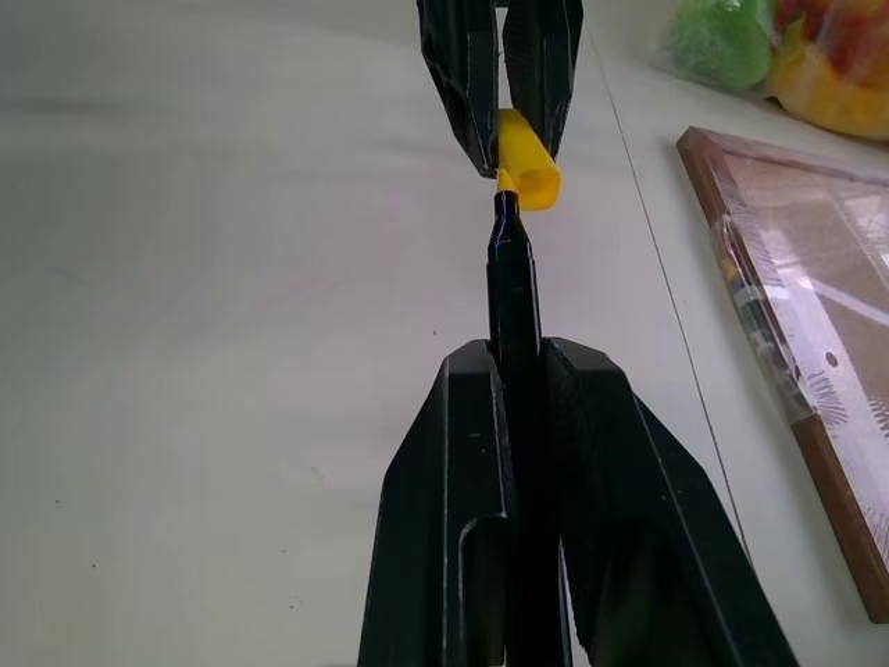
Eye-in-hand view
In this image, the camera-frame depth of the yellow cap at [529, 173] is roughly 0.12 m.
